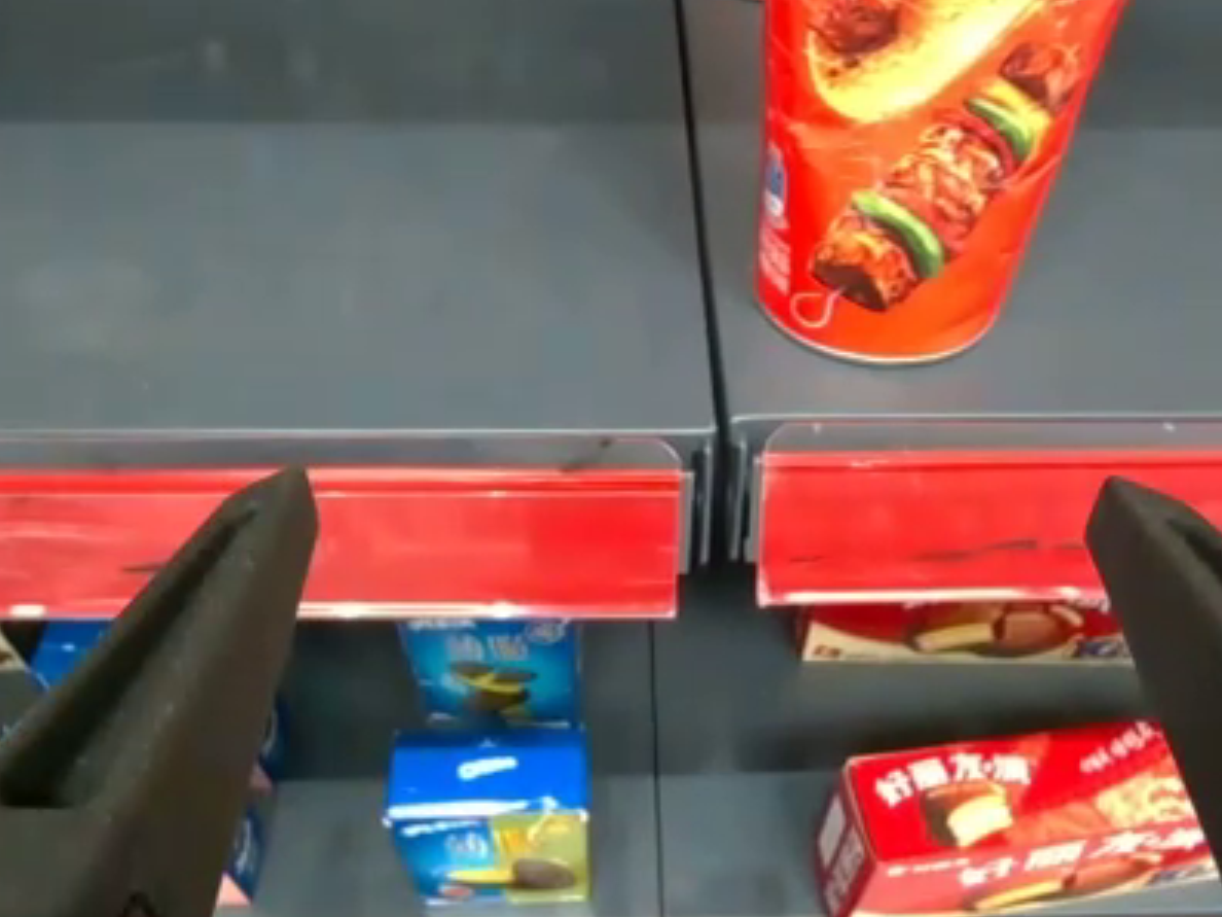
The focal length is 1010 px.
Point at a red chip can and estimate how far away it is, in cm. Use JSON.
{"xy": [927, 72], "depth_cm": 20.0}
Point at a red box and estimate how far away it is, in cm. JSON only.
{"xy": [973, 829], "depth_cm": 49.2}
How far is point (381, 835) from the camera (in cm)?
58.0
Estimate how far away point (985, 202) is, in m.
0.220
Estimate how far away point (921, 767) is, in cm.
51.0
